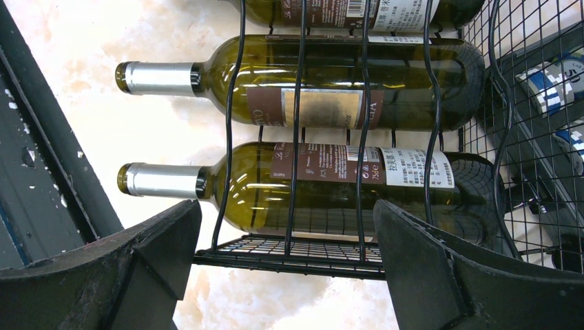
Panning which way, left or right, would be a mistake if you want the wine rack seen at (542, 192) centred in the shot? Left
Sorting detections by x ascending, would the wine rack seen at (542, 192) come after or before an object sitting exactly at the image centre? After
